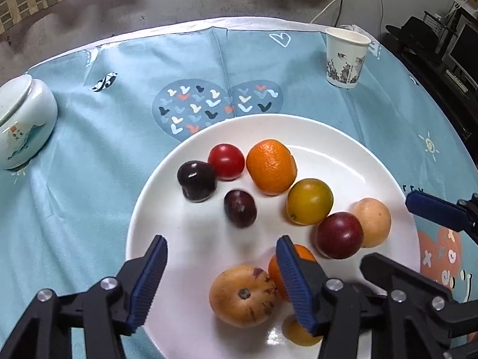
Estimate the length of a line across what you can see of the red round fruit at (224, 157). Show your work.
Real size ≈ 3.3 cm
Edge pixels: (216, 145), (237, 177)
Size in pixels = sqrt((237 - 216)^2 + (177 - 145)^2) = 38 px
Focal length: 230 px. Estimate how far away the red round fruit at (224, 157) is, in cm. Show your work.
Depth = focal length * real size / size in pixels = 230 * 3.3 / 38 = 20.0 cm
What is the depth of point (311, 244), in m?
0.183
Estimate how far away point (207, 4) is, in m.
0.712
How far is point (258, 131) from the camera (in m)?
0.221
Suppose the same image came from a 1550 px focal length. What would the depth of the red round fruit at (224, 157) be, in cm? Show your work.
Depth = focal length * real size / size in pixels = 1550 * 3.3 / 38 = 134.6 cm
